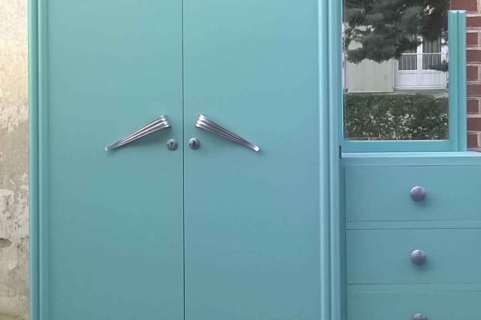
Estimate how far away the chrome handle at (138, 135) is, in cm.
268.0
